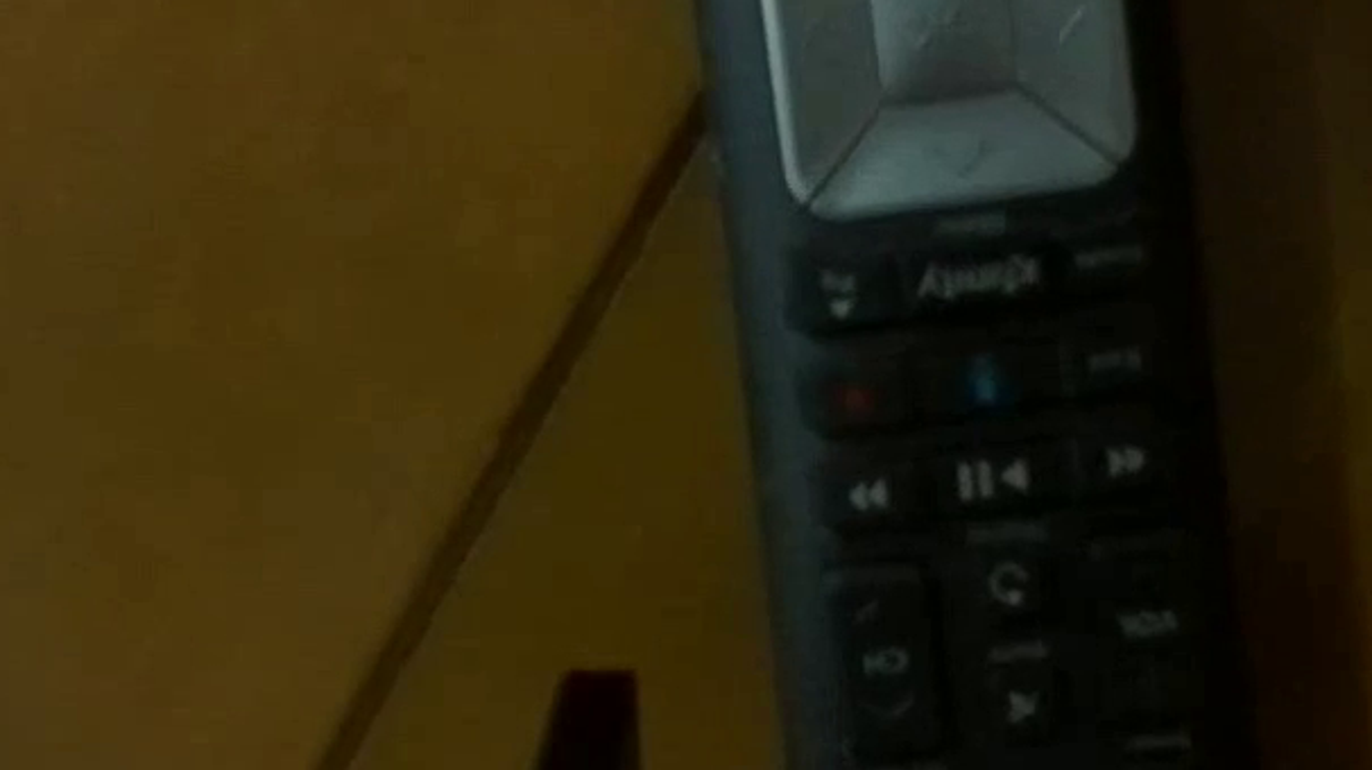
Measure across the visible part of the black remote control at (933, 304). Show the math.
Actual size ≈ 4.5 cm
Edge pixels: (741, 328), (1195, 273)
Size in pixels = √((1195 − 741)² + (328 − 273)²) = 457 px
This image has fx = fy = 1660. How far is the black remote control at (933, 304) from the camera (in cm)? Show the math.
Depth = focal length × actual size / size in pixels = 1660 × 4.5 / 457 = 16.3 cm
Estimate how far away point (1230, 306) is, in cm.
19.0
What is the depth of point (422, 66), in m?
0.183
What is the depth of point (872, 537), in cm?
16.6
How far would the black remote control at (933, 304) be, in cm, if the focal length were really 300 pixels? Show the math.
Depth = focal length × actual size / size in pixels = 300 × 4.5 / 457 = 3.0 cm
